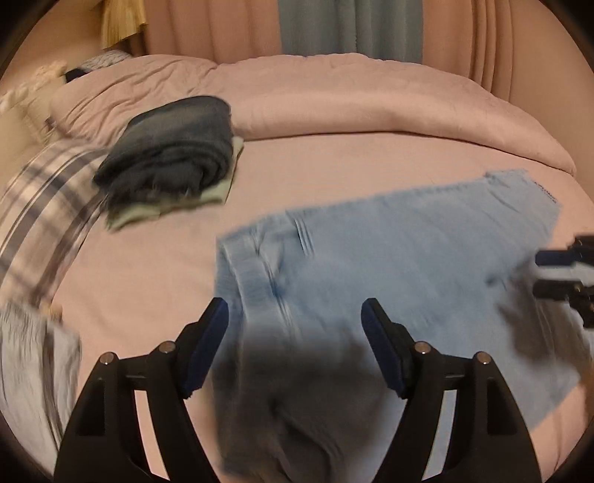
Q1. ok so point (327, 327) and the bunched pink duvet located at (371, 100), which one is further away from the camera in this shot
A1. the bunched pink duvet located at (371, 100)

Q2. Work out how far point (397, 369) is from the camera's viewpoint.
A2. roughly 6.8 cm

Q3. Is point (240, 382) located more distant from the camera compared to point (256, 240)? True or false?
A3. false

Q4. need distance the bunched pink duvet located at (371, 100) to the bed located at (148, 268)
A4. roughly 47.5 cm

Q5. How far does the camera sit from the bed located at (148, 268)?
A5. roughly 23.1 cm

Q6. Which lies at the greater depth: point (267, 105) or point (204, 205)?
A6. point (267, 105)

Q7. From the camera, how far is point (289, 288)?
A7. roughly 20.0 cm

